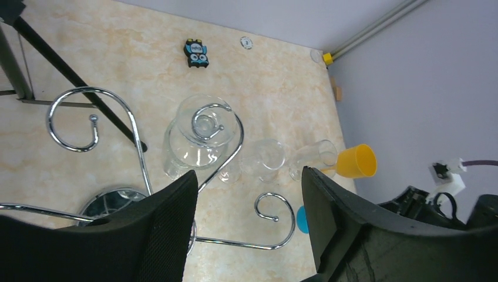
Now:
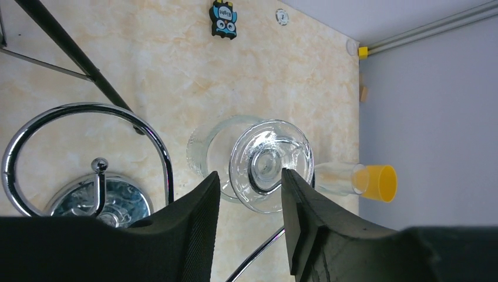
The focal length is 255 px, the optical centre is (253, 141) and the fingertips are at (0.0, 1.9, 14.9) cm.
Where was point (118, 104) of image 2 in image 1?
[123, 131]
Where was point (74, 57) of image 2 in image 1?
[87, 95]
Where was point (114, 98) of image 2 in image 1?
[121, 127]
